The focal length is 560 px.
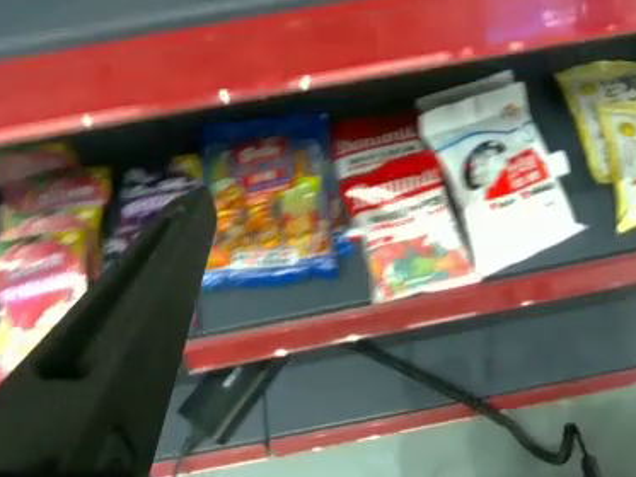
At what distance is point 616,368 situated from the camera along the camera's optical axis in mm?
936

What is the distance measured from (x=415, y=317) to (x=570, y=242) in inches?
8.13

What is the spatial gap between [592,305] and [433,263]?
1.708 ft

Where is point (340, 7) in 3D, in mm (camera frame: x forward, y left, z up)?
(288, -12, 118)

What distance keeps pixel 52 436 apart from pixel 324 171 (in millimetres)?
656

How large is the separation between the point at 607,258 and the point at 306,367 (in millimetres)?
585

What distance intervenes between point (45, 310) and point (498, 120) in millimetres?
588

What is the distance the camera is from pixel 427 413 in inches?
38.19

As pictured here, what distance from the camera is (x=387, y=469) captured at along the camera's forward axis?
990 mm

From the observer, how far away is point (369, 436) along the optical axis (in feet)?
3.283

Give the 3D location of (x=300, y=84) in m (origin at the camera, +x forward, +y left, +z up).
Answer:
(0.308, 0.009, 0.083)

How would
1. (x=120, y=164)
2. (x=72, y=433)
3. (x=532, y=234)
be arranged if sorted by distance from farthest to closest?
(x=120, y=164), (x=532, y=234), (x=72, y=433)

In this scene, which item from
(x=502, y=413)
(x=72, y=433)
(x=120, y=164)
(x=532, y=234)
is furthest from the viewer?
(x=502, y=413)

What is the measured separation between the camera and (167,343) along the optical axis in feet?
0.337

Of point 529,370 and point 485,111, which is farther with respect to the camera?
point 529,370

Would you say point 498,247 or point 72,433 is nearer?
point 72,433

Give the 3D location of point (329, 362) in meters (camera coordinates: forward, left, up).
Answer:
(1.029, -0.024, -0.227)

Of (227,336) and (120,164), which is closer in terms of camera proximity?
(227,336)

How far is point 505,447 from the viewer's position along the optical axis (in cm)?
97.3

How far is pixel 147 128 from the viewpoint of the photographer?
2.532 ft

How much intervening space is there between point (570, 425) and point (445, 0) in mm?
904

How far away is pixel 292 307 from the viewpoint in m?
0.660

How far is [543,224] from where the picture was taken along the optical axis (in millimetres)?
636
